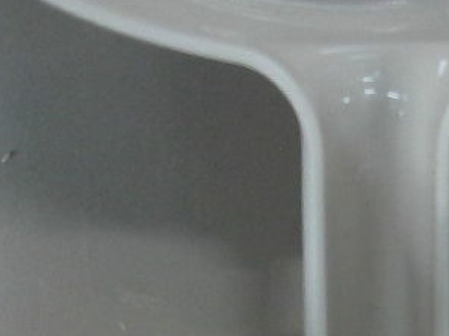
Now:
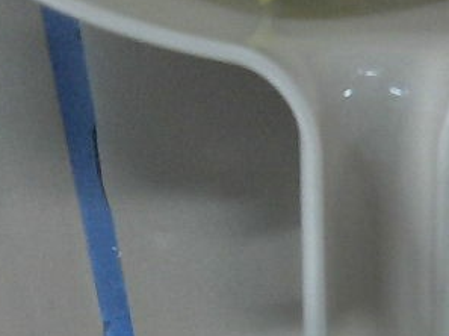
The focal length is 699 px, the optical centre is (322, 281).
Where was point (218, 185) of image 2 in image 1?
out of view
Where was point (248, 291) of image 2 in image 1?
out of view
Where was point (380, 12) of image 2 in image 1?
out of view
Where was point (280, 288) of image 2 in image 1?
out of view
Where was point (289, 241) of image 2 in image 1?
out of view
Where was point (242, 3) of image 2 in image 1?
out of view
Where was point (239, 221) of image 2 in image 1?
out of view
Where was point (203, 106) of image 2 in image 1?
out of view
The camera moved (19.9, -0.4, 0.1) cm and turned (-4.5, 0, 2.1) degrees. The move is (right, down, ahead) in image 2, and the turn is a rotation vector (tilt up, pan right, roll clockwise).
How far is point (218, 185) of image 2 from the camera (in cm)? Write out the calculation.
In image 1: out of view, so can't triangulate
Depth by eye ≈ 21.8 cm
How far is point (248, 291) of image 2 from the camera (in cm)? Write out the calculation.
In image 1: out of view, so can't triangulate
Depth by eye ≈ 23.1 cm
